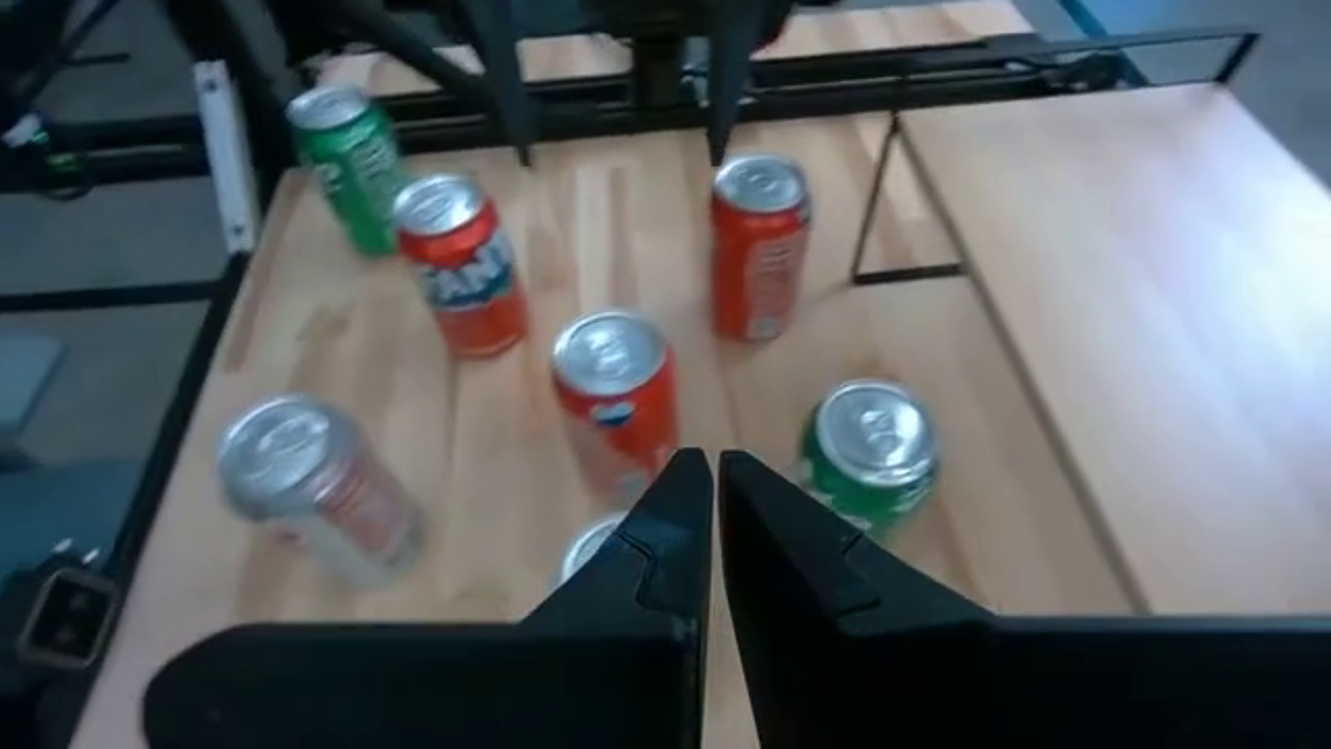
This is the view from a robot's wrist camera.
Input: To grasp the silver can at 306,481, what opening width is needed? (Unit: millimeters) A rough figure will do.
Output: 61 mm
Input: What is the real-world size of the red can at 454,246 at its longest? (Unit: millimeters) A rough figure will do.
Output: 125 mm
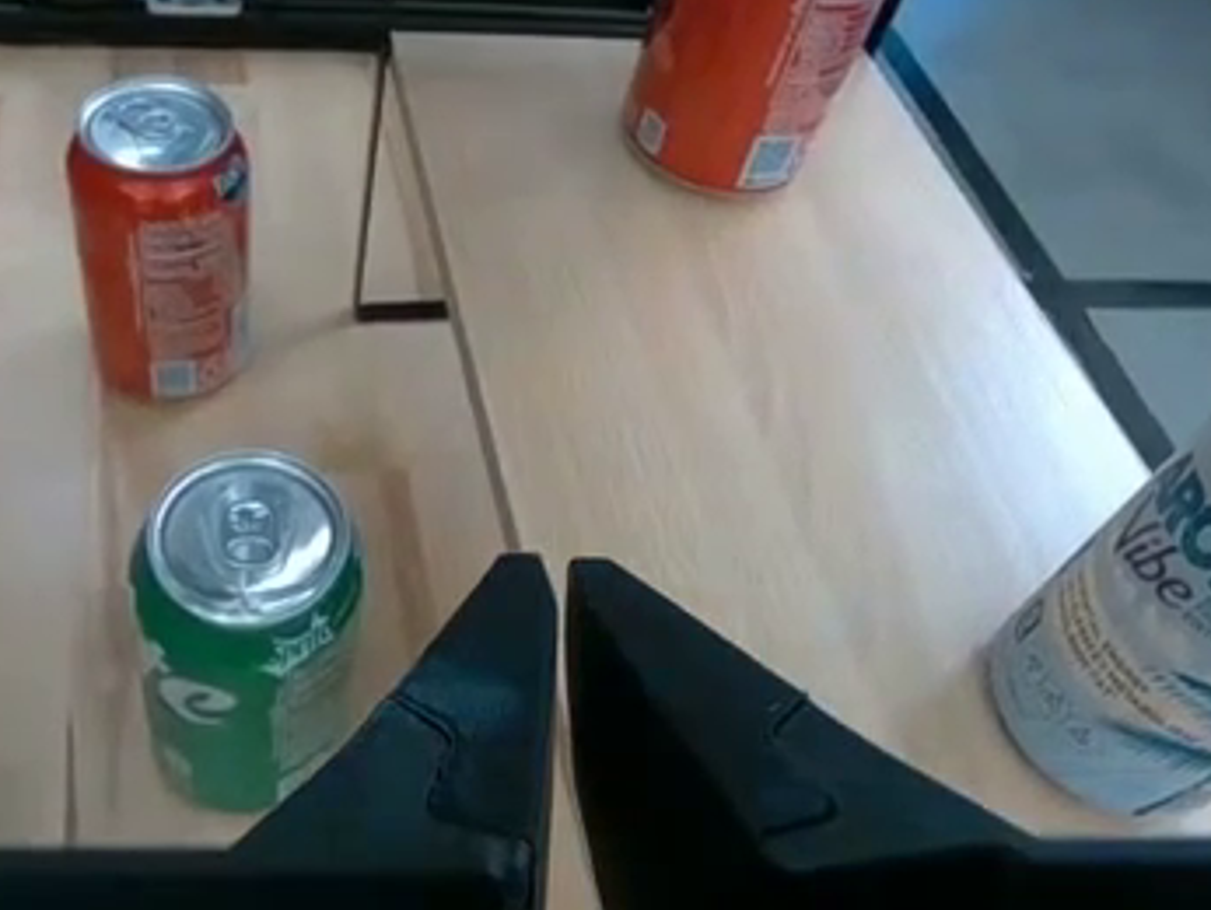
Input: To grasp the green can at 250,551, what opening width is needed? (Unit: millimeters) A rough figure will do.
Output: 56 mm
